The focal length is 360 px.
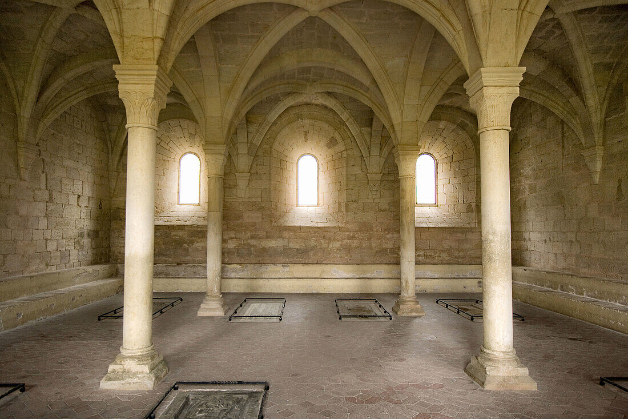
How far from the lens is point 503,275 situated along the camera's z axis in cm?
468

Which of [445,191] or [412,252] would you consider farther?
[445,191]

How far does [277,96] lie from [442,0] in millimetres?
7027

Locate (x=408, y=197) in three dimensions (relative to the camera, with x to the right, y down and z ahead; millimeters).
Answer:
(2262, -287, 8695)

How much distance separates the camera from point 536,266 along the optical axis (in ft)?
35.4

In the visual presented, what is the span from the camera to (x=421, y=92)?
8.43m

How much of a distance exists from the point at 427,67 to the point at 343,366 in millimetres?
6600

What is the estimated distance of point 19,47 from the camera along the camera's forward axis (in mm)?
7691

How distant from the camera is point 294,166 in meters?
13.1

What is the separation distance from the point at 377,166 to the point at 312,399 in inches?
358

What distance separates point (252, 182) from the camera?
12.3m

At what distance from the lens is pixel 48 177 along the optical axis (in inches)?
364

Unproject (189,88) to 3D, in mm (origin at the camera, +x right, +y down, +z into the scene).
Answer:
(-2815, -2731, 8234)

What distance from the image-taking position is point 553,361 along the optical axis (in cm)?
538

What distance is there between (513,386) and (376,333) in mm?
2834

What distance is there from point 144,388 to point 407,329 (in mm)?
4833

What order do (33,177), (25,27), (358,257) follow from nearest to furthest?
1. (25,27)
2. (33,177)
3. (358,257)

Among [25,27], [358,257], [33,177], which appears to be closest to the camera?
[25,27]

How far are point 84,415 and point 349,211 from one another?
9.55m

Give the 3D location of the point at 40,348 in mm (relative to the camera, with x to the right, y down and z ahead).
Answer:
(-4481, 2276, 5957)

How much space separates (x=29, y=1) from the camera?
6605mm

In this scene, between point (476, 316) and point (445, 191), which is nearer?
point (476, 316)

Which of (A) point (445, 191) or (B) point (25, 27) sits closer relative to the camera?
(B) point (25, 27)
